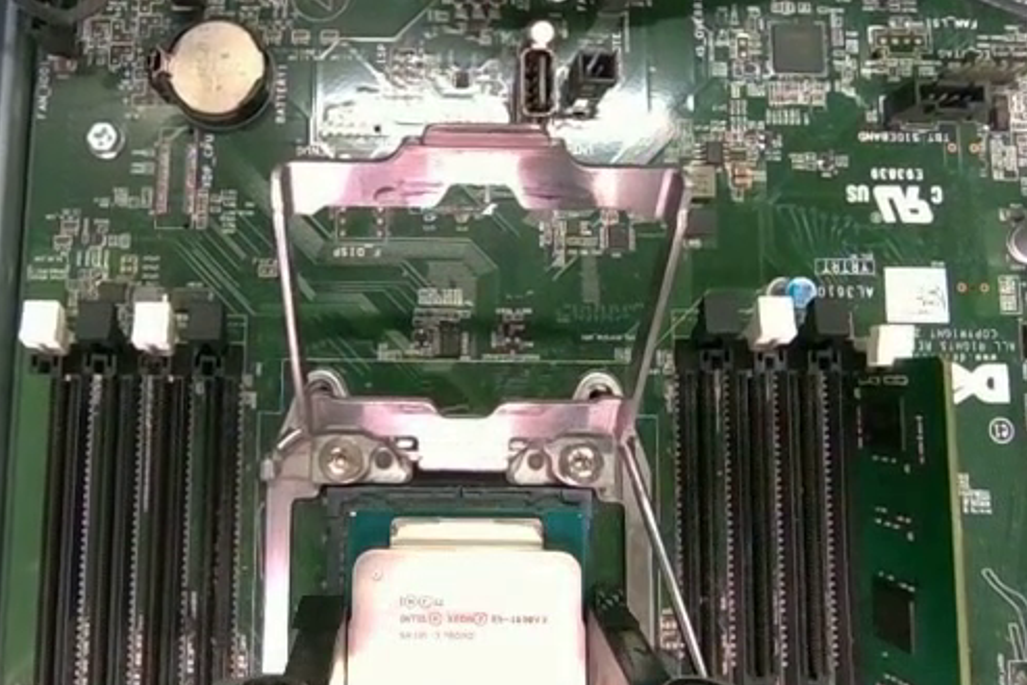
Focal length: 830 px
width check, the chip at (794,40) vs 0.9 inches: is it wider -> nope
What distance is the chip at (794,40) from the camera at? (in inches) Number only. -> 6.9
